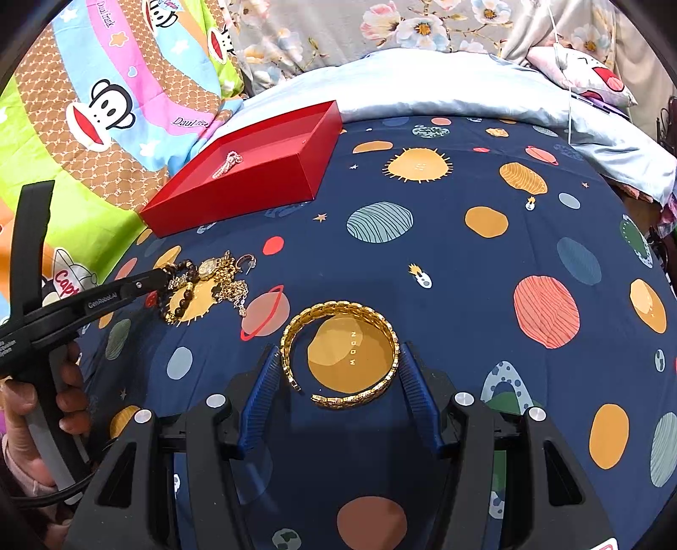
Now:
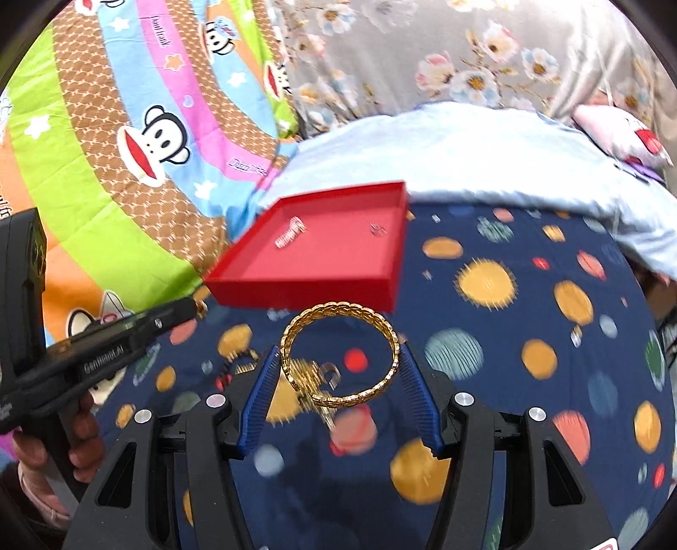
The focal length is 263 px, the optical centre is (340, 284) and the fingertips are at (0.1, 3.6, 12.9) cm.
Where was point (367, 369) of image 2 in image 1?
[282, 249]
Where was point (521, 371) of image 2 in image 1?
[465, 231]
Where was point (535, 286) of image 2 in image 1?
[474, 164]
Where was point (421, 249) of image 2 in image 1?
[350, 150]
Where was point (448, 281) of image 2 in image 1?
[375, 167]
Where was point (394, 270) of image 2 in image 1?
[311, 155]
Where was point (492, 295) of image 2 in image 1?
[422, 171]
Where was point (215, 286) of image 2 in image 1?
[149, 215]
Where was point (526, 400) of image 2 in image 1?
[476, 260]
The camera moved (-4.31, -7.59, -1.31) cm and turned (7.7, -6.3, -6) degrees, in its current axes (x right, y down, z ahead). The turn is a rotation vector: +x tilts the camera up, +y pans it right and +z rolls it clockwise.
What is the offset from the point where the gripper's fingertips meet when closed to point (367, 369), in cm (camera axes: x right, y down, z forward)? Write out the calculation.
Match in image 1: (282, 249)
Lens distortion: small
With the camera's turn undone = (282, 249) rotated by (-7.7, 6.3, 6) degrees = (314, 281)
Shift in y = 281 - 369 = -88 px
Pixels from centre = 281 - 284 = -3 px
Depth = (focal length * move down - pixels from centre * move ahead) / shift = (263 * (-7.59) - (-3) * (-1.31)) / (-88) = (-1996.17 - 3.93) / (-88) = -2000.1 / (-88) = 22.7 cm
Right of the camera ~ 2.4 cm
Down from the camera ~ 7.6 cm
Offset = (right, down, depth) - fingertips = (2.4, 7.6, 22.7) - (0.1, 3.6, 12.9) = (2.3, 4.0, 9.8) cm
Is that point where the fingertips would close? no
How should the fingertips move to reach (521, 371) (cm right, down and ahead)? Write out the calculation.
Match in image 1: (465, 231)
Lens distortion: too large to triangulate
Depth by eye ~ 17.0 cm
Right of the camera ~ 14.9 cm
Down from the camera ~ 7.1 cm
Offset = (right, down, depth) - fingertips = (14.9, 7.1, 17.0) - (0.1, 3.6, 12.9) = (14.8, 3.5, 4.1) cm
Is that point where the fingertips would close? no
